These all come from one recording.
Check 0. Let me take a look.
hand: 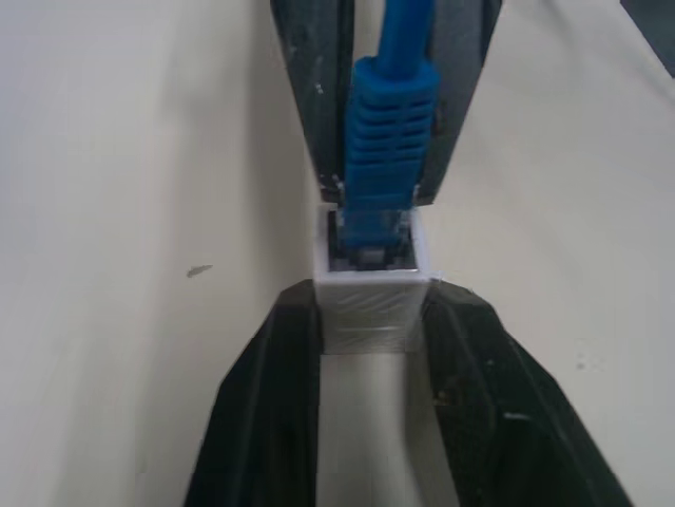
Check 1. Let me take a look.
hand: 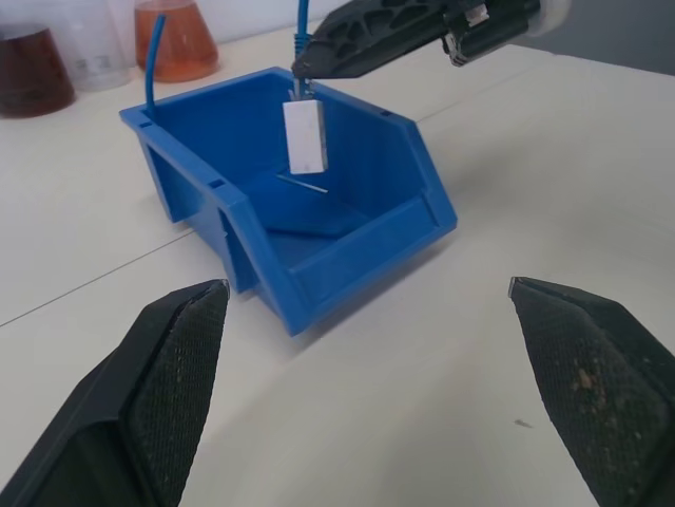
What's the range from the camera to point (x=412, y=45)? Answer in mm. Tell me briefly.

Roughly 175 millimetres from the viewpoint.

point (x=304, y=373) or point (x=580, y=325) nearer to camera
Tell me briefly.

Closer: point (x=580, y=325)

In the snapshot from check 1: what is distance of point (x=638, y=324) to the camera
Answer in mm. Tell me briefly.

Somewhere near 70 millimetres.

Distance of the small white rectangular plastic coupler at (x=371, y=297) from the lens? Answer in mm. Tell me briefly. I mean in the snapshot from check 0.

Approximately 81 millimetres.

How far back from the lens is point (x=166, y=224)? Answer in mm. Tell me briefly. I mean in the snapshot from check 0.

Roughly 117 millimetres.

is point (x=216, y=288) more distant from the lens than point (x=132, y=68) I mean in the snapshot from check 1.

nope

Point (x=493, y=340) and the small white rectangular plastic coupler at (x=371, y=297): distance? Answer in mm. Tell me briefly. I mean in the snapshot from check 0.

I get 24 millimetres.

